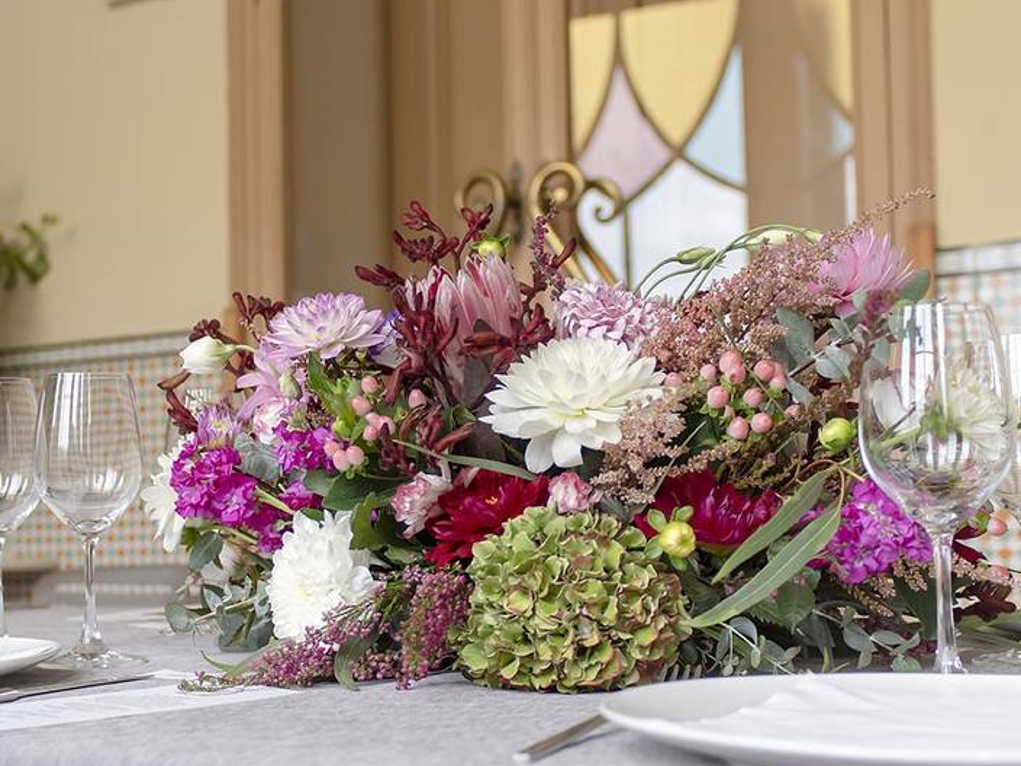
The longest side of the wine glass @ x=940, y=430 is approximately 19 cm.
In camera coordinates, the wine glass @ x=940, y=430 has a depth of 122 cm.
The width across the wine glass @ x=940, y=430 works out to 8 cm.
